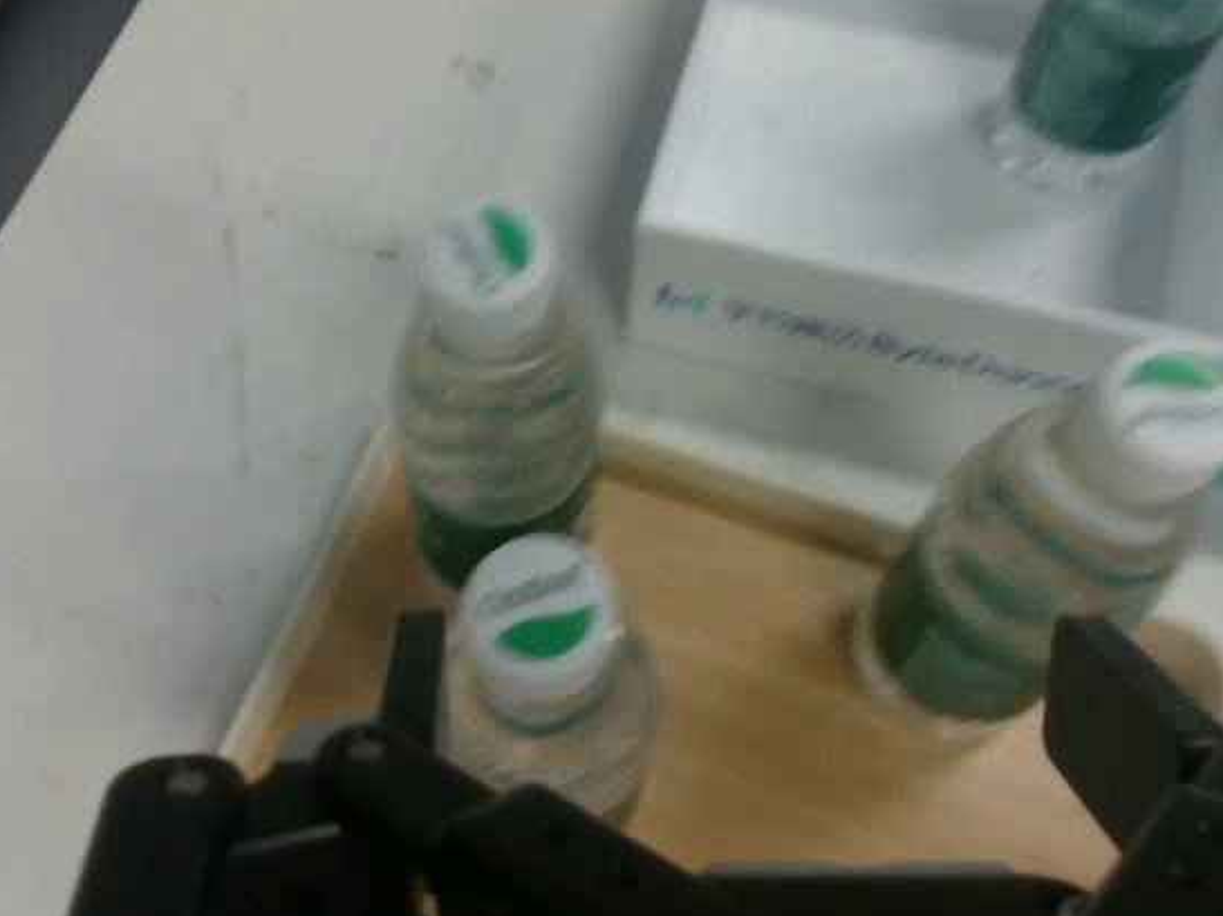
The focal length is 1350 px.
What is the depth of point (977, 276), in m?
0.521
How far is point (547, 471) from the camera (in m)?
0.367
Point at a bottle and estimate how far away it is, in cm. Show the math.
Location: (496, 390)
Edge pixels: (394, 411), (600, 376)
Apparent span = sqrt((600 - 394)^2 + (411 - 376)^2) = 209 px
True span: about 5.6 cm
Distance from the camera = focal length * true span / apparent span = 1350 * 5.6 / 209 = 36.2 cm
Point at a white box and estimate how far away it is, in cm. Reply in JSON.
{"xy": [834, 234], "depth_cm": 53.1}
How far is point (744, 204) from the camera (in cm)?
53.9
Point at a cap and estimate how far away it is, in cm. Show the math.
Location: (491, 267)
Edge pixels: (489, 207), (489, 354)
Apparent span = 354 - 207 = 147 px
True span: about 3.5 cm
Distance from the camera = focal length * true span / apparent span = 1350 * 3.5 / 147 = 32.1 cm
